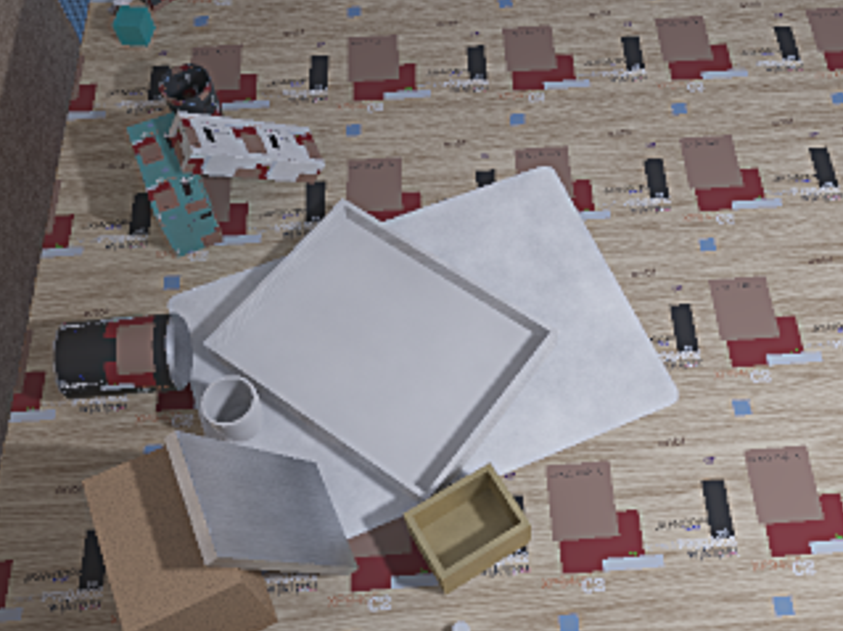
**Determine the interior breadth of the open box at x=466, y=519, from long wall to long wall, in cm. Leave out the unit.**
5

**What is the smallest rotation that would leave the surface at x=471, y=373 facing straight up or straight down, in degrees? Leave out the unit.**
0

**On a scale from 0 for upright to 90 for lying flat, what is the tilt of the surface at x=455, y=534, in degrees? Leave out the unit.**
90

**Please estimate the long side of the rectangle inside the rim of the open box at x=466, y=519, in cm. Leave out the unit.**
8

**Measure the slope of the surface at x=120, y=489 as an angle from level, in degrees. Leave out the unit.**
0

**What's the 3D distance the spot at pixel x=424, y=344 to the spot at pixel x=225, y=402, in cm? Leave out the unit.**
20

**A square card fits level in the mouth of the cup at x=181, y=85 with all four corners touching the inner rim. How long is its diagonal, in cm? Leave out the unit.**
5

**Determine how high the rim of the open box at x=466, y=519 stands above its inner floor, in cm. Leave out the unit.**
5

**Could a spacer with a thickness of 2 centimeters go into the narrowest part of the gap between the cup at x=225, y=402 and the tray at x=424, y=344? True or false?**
false

